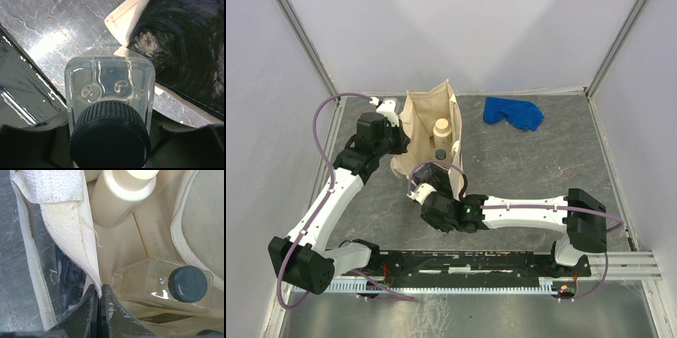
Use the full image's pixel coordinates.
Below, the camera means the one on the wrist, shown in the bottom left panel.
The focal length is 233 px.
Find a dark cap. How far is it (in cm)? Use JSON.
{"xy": [171, 288], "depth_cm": 22.3}
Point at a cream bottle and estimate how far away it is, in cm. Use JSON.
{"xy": [124, 180], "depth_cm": 26.8}
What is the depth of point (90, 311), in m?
0.099
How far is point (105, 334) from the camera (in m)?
0.082
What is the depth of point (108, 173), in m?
0.279
